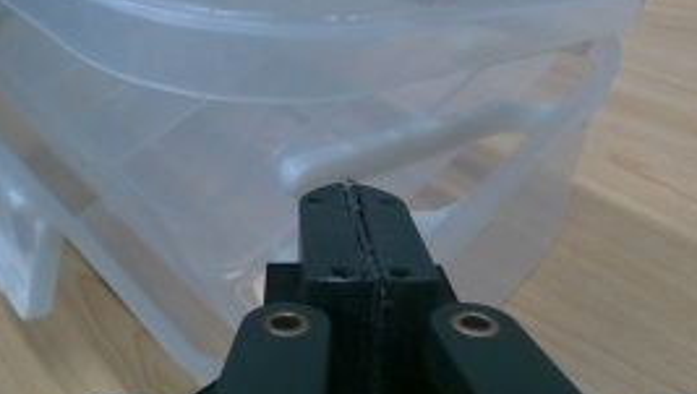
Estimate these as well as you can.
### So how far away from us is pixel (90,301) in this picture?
28 cm.

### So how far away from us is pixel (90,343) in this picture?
27 cm.

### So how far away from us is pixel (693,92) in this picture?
33 cm.

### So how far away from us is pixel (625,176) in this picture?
29 cm.

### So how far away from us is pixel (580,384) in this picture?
23 cm.

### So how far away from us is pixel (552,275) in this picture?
26 cm.

